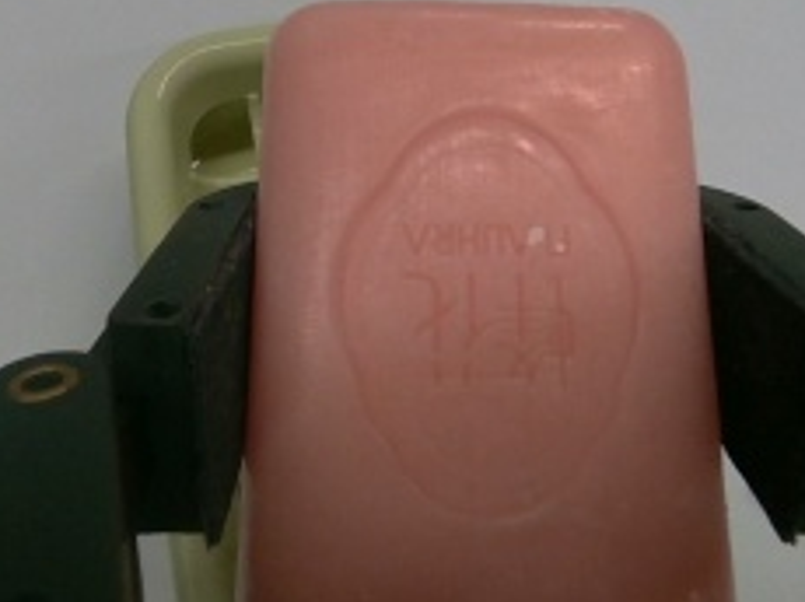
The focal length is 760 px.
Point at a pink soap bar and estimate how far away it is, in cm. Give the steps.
Pixel: (484, 449)
Edge pixels: (257, 309), (705, 309)
Apparent size = 705 - 257 = 448 px
Physical size: about 4.8 cm
Distance from the camera = focal length * physical size / apparent size = 760 * 4.8 / 448 = 8.1 cm
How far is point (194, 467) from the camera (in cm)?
7.0
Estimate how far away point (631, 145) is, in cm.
8.4
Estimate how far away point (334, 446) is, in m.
0.076
